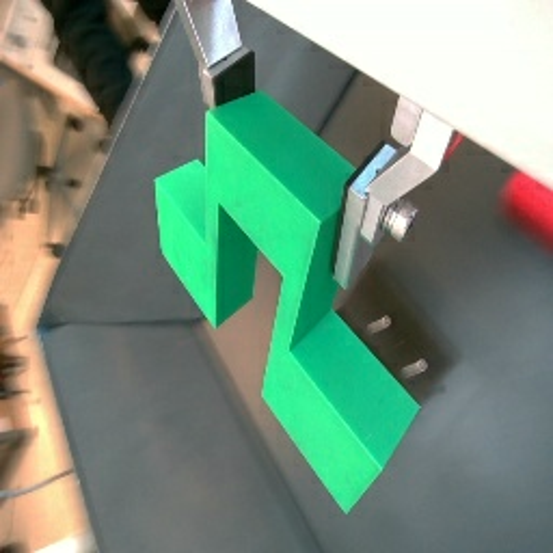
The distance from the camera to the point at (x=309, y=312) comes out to 0.141 m.
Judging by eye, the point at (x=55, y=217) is 2.030 m from the camera.
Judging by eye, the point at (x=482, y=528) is 0.319 m from the camera.
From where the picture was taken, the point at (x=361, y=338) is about 0.389 m away.
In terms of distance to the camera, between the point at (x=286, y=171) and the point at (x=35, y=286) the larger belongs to the point at (x=35, y=286).
